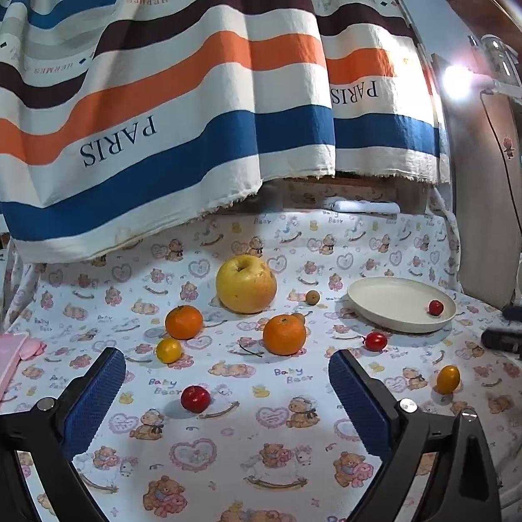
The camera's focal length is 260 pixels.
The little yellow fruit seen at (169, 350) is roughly 30 mm across.
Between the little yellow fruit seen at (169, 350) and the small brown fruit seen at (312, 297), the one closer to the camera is the little yellow fruit.
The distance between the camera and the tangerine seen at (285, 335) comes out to 265 mm.
